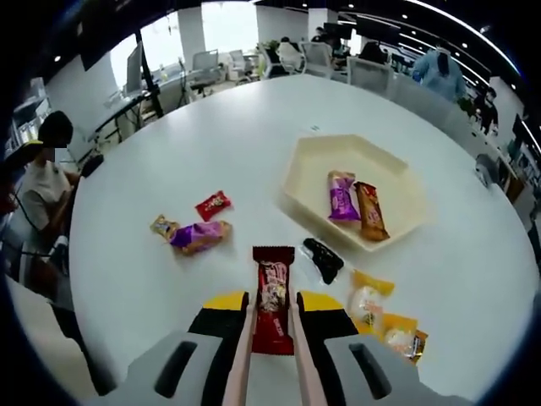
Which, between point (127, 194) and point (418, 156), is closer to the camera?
point (127, 194)

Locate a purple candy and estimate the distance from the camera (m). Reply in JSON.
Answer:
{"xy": [199, 236], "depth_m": 0.178}

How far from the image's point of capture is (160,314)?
14.1cm

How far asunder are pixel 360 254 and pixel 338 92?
645mm

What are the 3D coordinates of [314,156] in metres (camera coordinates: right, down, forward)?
(0.067, -0.083, 0.272)

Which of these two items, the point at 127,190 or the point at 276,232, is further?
the point at 127,190

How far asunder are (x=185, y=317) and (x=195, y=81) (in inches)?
108.81

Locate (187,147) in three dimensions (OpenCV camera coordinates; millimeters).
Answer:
(-178, -127, 324)

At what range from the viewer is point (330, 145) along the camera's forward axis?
0.28 m

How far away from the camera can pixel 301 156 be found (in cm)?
26.4

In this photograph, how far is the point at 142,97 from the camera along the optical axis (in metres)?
0.47

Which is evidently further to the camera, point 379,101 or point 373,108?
point 379,101

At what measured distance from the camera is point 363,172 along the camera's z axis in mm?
253

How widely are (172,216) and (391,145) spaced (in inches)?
17.53

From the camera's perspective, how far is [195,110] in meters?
0.47

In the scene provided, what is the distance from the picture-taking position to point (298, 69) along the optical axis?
8.010 ft

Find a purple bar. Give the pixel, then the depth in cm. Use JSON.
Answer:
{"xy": [341, 195], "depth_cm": 20.4}

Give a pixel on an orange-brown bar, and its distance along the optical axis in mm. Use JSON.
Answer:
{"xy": [370, 211], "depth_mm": 192}

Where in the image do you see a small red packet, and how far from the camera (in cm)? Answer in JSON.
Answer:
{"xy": [212, 205], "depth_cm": 21.6}

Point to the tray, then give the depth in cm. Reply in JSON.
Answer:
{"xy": [306, 156], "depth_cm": 26.8}

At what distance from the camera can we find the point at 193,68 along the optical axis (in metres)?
1.99

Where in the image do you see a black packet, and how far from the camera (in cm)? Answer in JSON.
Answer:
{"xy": [324, 260], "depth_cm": 17.5}

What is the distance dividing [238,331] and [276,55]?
2608mm
